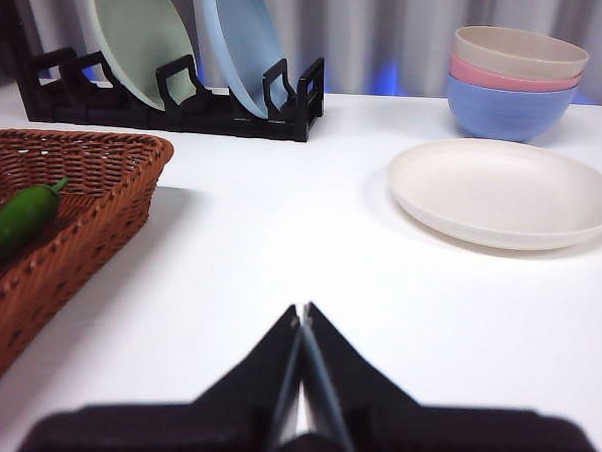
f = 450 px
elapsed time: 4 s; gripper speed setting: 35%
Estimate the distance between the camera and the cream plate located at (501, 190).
Approx. 0.453 meters.
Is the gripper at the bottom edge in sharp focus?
No, the gripper looks blurry, especially toward the bottom edge of the photo.
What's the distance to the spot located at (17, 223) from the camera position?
Approx. 0.334 meters.
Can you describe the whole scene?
A dark gripper reaches over a white surface that holds a brown basket with a green pepper-like item in it, and a pale plate lying flat. Behind them are a black rack holding two upright plates and a stack of three bowls in beige, pink and blue. A pale curtain-like backdrop with some blue showing hangs at the back.
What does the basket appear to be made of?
It seems to be made of woven brown wicker or a similar-looking material.
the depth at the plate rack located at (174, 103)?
Approx. 0.607 meters.
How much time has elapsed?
4 s
